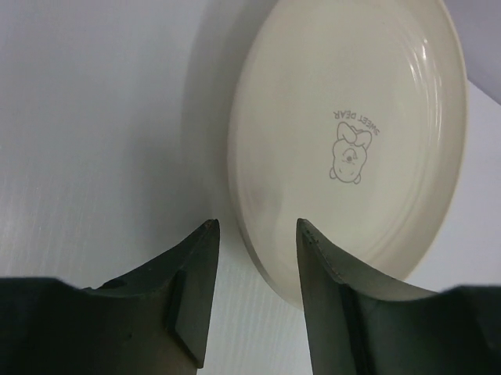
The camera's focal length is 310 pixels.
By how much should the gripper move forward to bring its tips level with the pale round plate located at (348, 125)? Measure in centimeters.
7.1 centimetres
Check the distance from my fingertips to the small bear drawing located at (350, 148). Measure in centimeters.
8.7 centimetres
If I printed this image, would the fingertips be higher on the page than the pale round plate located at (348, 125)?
no
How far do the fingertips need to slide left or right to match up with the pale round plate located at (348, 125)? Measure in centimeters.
right by 5.7 centimetres
